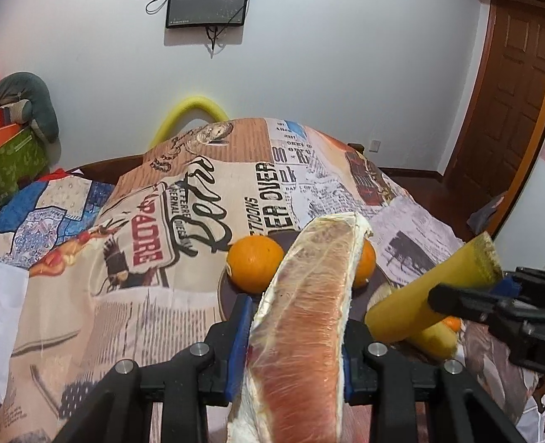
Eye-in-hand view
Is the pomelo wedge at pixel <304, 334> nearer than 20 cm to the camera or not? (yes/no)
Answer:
yes
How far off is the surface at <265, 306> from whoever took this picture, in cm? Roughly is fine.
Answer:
Maybe 10 cm.
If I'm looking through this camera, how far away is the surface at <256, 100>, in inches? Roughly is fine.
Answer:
54 in from the camera.
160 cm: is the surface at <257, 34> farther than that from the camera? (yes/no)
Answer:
no
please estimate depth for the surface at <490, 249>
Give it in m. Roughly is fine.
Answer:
Roughly 0.10 m.
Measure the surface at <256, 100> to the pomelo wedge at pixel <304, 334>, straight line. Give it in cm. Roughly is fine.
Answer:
Around 148 cm, point to point.
